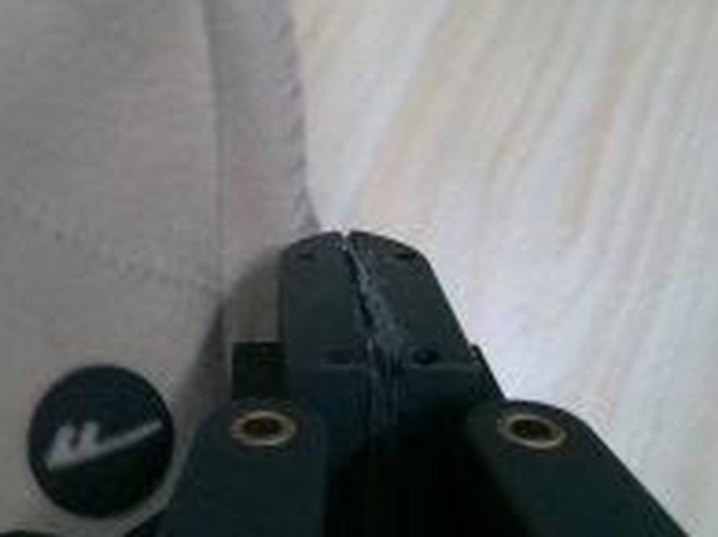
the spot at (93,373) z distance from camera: 0.11 meters
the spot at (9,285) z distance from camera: 0.11 meters
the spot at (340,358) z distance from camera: 0.08 meters
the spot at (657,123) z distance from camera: 0.17 meters
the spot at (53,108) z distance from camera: 0.11 meters
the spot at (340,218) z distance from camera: 0.13 meters
